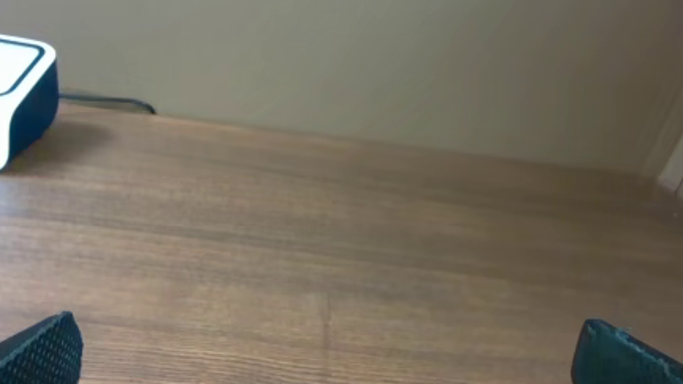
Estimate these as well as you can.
1. Guess how far point 669,237 is from the lens. In cm, please.
58.3 centimeters.
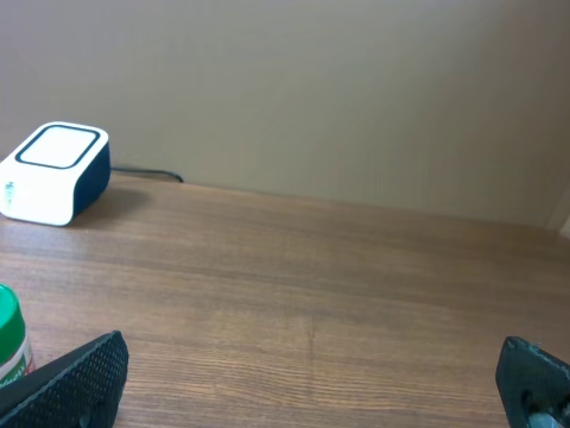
2. Guess how far point 510,43 is from the lens. In cm, please.
54.2 centimeters.
